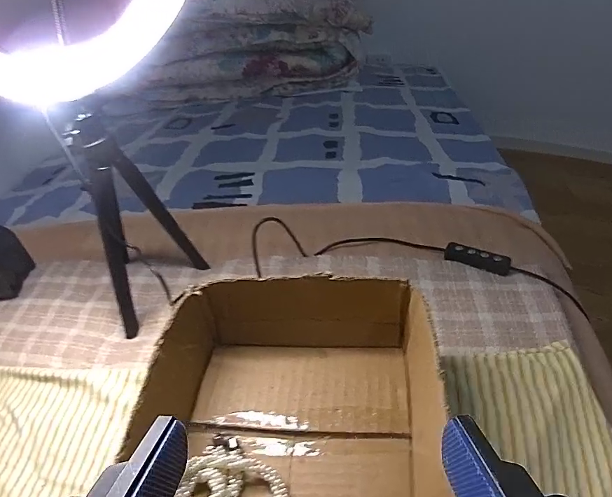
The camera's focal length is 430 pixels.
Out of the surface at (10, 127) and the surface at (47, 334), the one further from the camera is the surface at (10, 127).
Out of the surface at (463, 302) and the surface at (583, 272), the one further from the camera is the surface at (583, 272).
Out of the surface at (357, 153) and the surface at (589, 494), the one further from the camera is the surface at (357, 153).
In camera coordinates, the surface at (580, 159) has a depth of 1481 millimeters.
